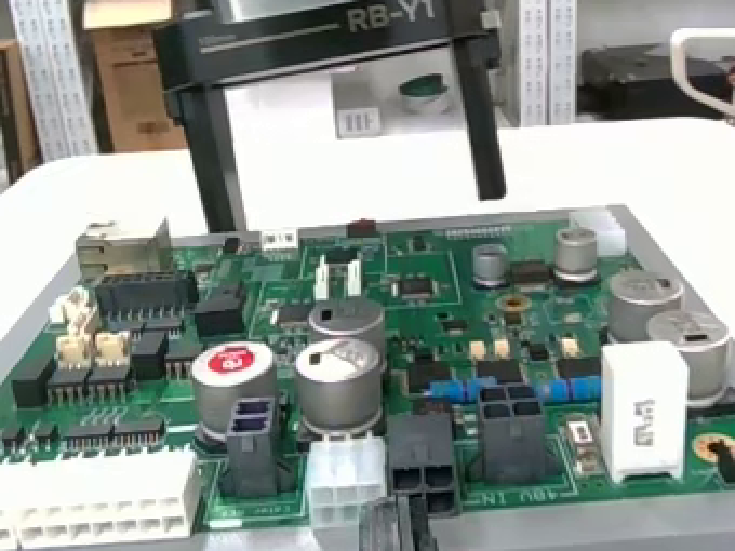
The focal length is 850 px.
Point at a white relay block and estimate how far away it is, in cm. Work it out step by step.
Location: (643, 396)
Edge pixels: (645, 342), (645, 474)
Size in pixels = 474 - 342 = 132 px
Real size: about 2.6 cm
Distance = focal length * real size / size in pixels = 850 * 2.6 / 132 = 16.7 cm
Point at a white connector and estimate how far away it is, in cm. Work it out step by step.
Location: (141, 498)
Edge pixels: (53, 464), (60, 546)
Size in pixels = sqrt((60 - 53)^2 + (546 - 464)^2) = 82 px
Real size: about 1.5 cm
Distance = focal length * real size / size in pixels = 850 * 1.5 / 82 = 15.5 cm
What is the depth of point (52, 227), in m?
0.714
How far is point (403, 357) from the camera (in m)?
0.214
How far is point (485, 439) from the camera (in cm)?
16.5
